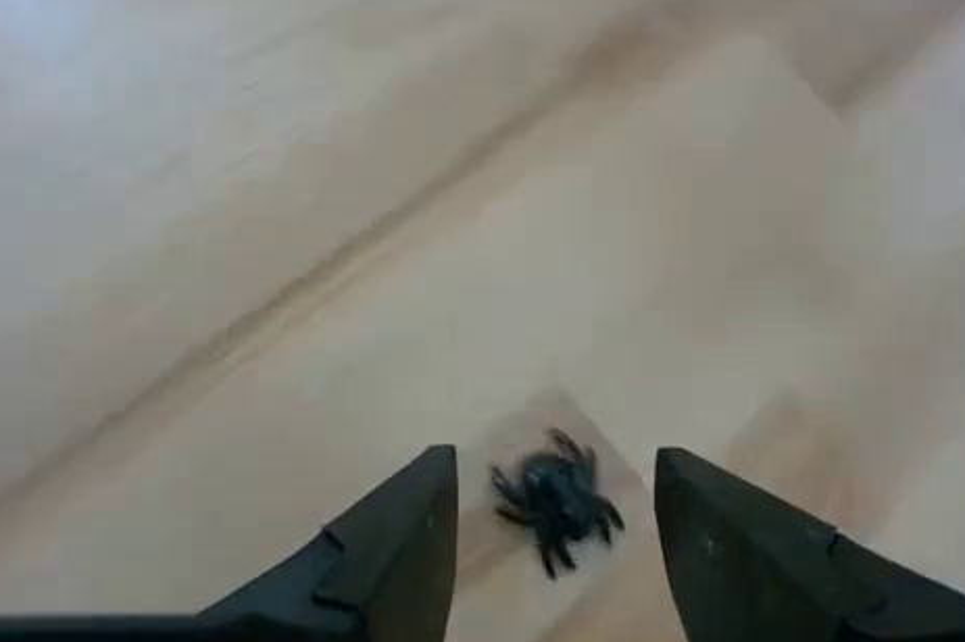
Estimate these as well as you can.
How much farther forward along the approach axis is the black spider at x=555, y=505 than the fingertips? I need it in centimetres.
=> 4.3 cm
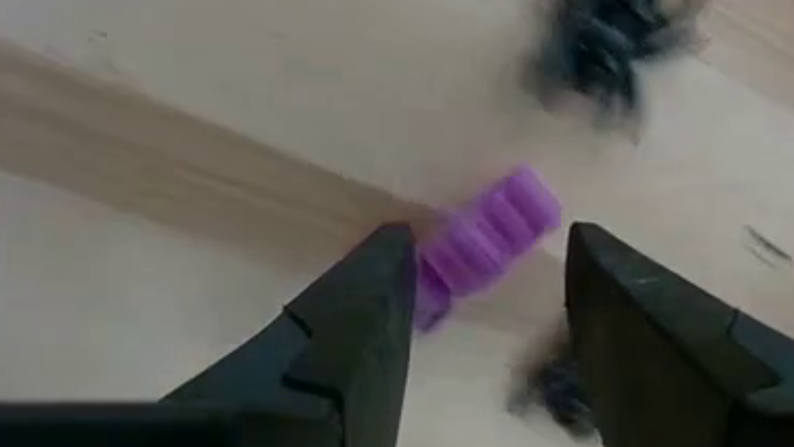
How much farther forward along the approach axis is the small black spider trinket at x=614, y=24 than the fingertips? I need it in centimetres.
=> 1.9 cm
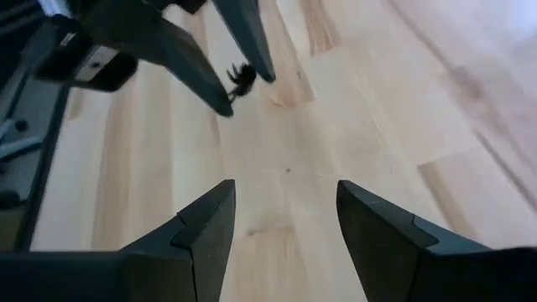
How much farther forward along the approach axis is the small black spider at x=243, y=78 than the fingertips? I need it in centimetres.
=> 4.7 cm
